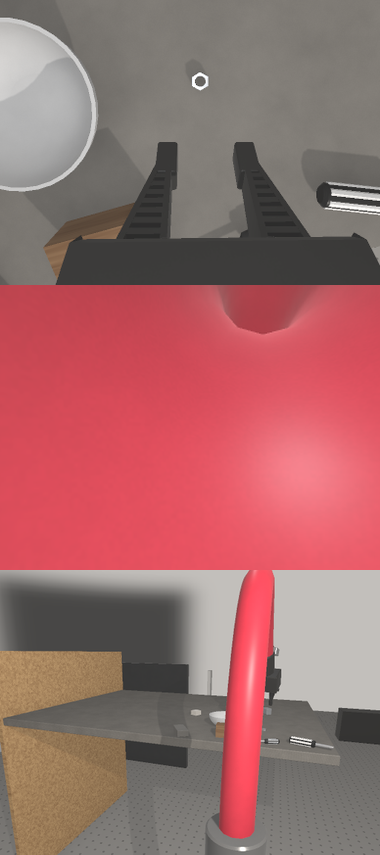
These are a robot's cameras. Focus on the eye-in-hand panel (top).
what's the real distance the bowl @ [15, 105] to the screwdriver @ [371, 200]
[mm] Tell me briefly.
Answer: 308 millimetres or so.
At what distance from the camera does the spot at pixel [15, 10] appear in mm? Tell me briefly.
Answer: Around 246 millimetres.
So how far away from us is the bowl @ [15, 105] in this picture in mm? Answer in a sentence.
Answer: It's roughly 261 millimetres from the lens.
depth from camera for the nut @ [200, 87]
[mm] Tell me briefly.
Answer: 247 millimetres from the camera.
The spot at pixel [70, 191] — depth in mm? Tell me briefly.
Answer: 281 millimetres.
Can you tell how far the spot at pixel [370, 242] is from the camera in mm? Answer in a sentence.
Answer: The depth is 280 millimetres.
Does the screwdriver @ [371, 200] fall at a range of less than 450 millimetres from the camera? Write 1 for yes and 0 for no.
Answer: 1
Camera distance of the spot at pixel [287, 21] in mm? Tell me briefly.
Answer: 239 millimetres from the camera.
